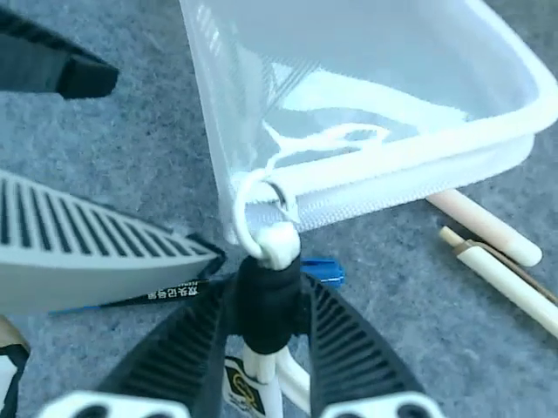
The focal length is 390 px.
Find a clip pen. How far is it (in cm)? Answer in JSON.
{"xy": [452, 202], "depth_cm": 18.5}
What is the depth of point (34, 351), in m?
0.181
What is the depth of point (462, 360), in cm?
17.4
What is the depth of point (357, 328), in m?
0.098
